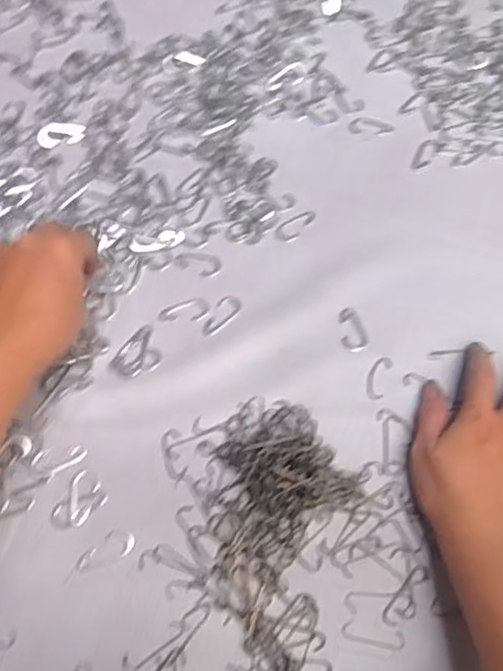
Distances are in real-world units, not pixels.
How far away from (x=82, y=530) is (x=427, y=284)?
32.2cm

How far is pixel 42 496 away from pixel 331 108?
41.9 cm

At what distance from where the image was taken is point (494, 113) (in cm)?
58.8

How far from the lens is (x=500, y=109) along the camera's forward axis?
23.23 inches

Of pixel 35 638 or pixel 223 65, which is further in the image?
pixel 223 65

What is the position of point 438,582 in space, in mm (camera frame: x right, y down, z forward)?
(122, 161, 400)

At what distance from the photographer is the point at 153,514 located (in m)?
0.42

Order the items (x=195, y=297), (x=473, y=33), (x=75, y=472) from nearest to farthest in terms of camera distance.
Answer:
(x=75, y=472)
(x=195, y=297)
(x=473, y=33)

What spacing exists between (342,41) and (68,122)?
0.28 meters

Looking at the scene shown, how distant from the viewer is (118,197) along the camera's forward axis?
0.53m

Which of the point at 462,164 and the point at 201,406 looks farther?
the point at 462,164

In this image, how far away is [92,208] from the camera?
1.722 feet

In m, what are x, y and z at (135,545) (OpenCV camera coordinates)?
(-0.077, 0.141, 0.410)

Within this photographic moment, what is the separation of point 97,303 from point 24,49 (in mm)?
290

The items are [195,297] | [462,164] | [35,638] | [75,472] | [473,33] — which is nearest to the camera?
[35,638]

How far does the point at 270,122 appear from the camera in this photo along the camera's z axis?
1.882 ft

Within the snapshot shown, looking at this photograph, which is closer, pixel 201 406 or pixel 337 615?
pixel 337 615

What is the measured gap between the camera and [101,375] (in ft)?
1.51

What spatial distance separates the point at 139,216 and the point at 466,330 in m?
0.28

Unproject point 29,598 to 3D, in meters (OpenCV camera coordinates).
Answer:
(-0.143, 0.169, 0.392)

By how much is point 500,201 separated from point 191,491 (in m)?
0.36

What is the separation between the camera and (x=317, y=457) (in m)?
0.42

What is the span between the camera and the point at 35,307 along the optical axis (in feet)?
1.25
